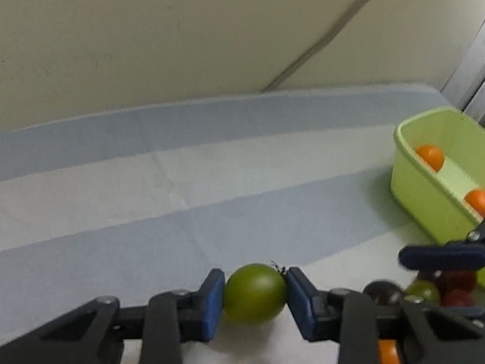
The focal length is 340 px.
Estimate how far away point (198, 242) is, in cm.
20.0
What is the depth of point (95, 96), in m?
0.254
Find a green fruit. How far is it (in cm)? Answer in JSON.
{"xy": [255, 293], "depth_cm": 14.0}
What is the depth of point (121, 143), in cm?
24.3
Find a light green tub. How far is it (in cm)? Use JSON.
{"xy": [477, 162], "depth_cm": 33.1}
